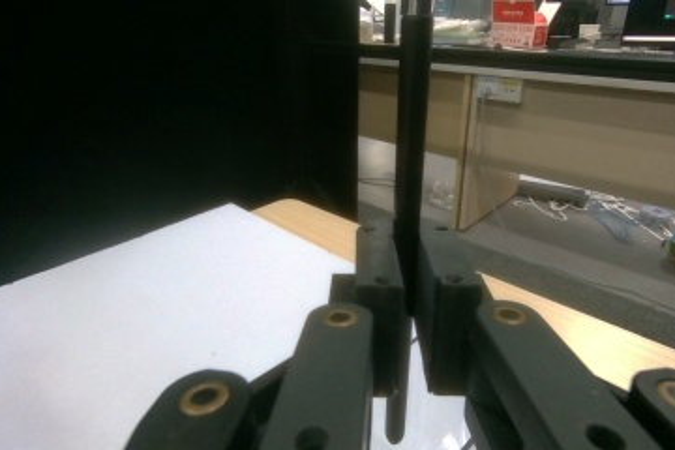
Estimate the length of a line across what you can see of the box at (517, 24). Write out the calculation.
Actual size ≈ 19.2 cm
Edges: (494, 24), (546, 24)
Apparent size = 546 − 494 = 52 px
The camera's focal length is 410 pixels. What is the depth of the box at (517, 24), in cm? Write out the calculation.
Depth = focal length × actual size / apparent size = 410 × 19.2 / 52 = 151.4 cm
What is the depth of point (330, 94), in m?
1.19
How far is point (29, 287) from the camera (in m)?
0.38
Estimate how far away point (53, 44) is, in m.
0.68
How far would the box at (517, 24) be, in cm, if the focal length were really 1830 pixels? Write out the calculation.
Depth = focal length × actual size / apparent size = 1830 × 19.2 / 52 = 675.7 cm
